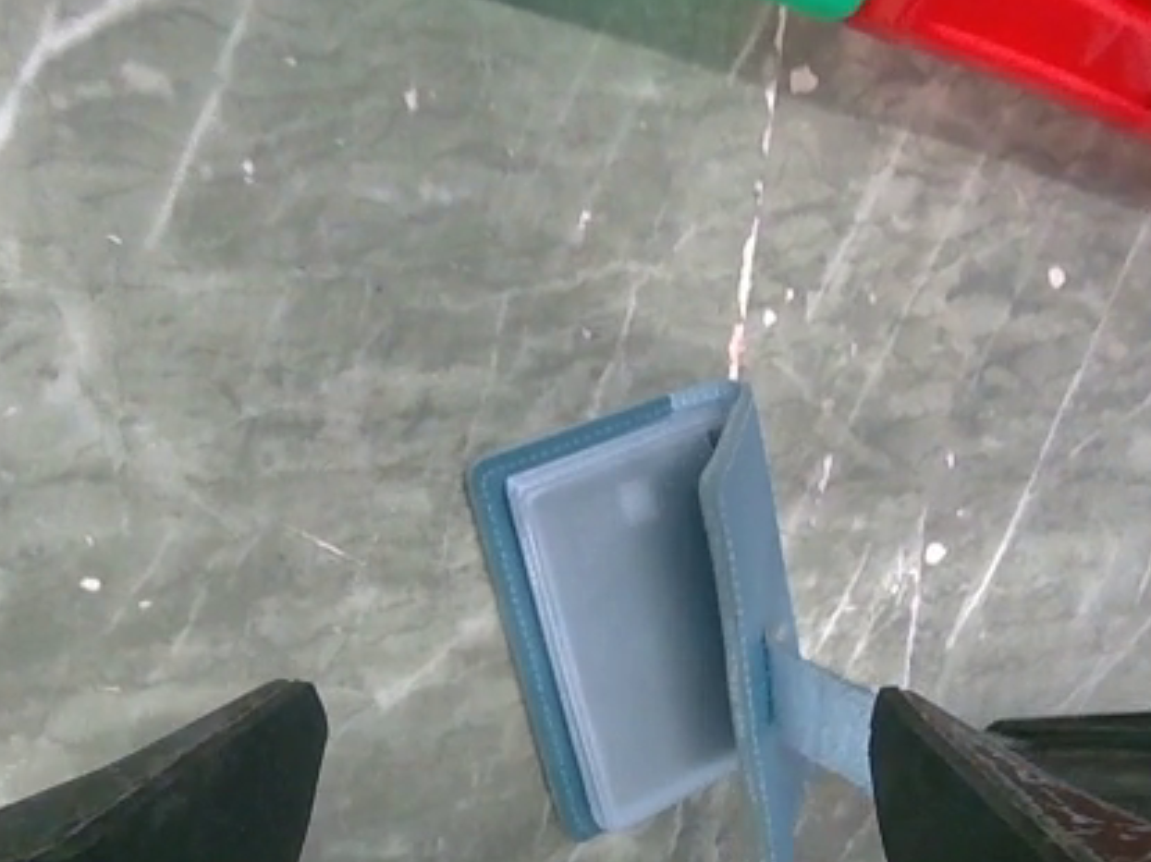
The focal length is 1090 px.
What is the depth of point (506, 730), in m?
0.27
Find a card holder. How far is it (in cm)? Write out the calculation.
Position in the image: (628, 528)
Endpoints: (528, 714), (793, 624)
Size in the image = √((793 - 528)² + (714 - 624)²) = 280 px
Physical size ≈ 7.5 cm
Depth = focal length × physical size / size in the image = 1090 × 7.5 / 280 = 29.2 cm
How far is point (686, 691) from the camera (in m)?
0.29
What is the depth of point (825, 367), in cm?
30.0
